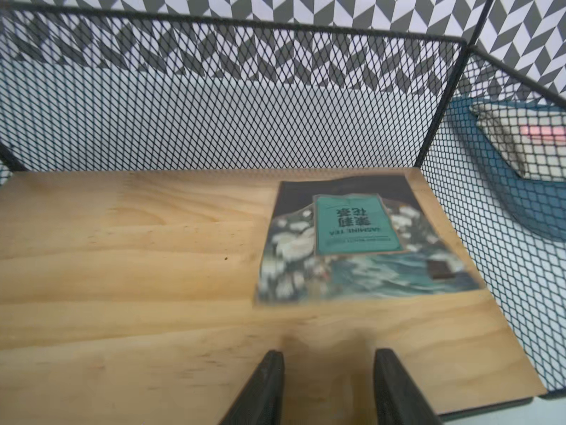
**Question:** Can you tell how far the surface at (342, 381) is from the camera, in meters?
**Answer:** 0.100 meters.

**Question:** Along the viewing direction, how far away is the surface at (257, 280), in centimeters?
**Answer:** 12.5 centimeters.

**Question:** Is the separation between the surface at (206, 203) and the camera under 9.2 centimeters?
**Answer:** No.

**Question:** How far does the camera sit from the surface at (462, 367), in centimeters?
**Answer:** 9.8 centimeters.

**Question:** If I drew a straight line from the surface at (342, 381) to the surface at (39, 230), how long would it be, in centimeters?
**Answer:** 17.8 centimeters.

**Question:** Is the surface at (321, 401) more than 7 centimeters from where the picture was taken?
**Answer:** Yes.

